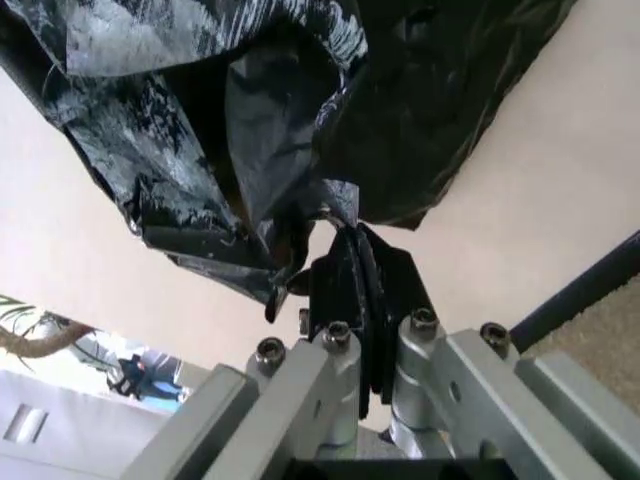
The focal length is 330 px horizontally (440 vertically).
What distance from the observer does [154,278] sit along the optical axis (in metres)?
0.515

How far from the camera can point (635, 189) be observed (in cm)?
36.9

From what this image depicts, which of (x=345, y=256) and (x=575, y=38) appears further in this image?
(x=575, y=38)

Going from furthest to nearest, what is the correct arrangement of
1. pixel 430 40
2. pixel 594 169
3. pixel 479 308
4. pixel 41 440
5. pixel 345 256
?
pixel 41 440 → pixel 479 308 → pixel 594 169 → pixel 430 40 → pixel 345 256

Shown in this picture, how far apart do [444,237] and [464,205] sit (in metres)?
0.044

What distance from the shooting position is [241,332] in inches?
22.77

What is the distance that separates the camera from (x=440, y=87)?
26.5cm

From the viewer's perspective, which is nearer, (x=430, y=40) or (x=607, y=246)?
(x=430, y=40)

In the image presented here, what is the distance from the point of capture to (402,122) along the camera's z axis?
0.954ft

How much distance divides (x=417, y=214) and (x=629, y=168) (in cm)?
23.4

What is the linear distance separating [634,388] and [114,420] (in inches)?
50.23

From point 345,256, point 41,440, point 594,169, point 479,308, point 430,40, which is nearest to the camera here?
point 345,256

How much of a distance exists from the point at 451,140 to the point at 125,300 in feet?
1.757

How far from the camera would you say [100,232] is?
0.468m

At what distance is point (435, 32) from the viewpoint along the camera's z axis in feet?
0.820

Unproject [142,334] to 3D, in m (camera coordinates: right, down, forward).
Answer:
(-0.319, 0.127, 0.595)

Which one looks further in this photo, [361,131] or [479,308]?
[479,308]

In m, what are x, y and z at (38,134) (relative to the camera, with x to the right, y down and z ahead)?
(-0.329, -0.097, 0.382)

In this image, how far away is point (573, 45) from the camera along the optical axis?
0.292m

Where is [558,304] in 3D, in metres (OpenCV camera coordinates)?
(0.367, 0.070, 0.484)

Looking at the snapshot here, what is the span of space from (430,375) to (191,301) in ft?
1.678

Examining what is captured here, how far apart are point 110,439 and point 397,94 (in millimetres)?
1166

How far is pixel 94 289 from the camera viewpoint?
0.539 metres
